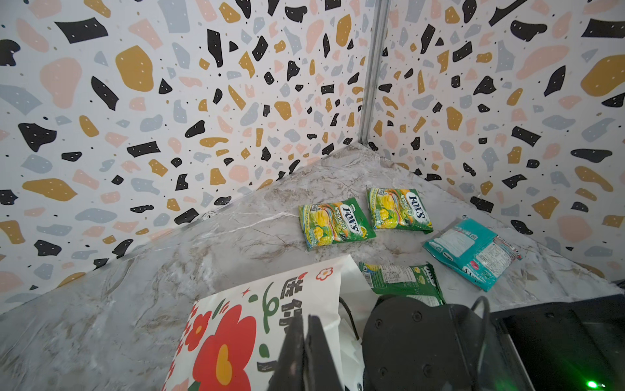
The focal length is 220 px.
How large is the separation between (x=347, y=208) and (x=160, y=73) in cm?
48.0

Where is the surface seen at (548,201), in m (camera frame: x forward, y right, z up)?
(0.517, 0.571, 0.013)

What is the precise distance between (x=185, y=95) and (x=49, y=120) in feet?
0.680

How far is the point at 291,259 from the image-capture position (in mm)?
494

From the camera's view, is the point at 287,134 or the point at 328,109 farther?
the point at 328,109

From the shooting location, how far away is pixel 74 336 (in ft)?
1.305

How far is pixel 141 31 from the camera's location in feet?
1.198

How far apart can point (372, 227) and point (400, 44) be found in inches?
19.95

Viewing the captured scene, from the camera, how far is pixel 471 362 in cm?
11.3

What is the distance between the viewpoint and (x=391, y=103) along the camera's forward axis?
0.725m

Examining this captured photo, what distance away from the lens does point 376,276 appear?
1.444 ft

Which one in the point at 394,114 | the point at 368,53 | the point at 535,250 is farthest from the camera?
the point at 394,114

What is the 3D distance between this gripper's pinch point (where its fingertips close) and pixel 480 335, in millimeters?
93

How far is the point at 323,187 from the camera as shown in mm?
659

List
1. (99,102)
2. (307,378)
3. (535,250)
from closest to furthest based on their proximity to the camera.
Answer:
1. (307,378)
2. (99,102)
3. (535,250)

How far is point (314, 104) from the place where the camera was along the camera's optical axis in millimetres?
660

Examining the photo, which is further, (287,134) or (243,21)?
(287,134)

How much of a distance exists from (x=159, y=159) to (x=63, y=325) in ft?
1.125

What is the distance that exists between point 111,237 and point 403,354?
62.8 cm

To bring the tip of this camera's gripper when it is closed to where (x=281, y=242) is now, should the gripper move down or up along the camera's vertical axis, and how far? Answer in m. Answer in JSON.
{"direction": "down", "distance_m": 0.030}

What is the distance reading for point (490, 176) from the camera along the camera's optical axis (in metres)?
0.588

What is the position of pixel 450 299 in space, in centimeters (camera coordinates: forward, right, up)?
(42.7, 27.9, -16.9)

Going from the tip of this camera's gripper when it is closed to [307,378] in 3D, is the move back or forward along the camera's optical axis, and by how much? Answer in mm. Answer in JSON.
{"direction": "back", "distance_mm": 23}

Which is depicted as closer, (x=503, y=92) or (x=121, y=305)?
(x=121, y=305)

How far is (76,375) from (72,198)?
29.2 cm

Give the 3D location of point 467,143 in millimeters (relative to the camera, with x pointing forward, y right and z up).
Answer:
(601, 440, 164)

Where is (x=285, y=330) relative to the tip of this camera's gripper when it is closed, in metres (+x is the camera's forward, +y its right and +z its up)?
(0.022, -0.011, -0.011)
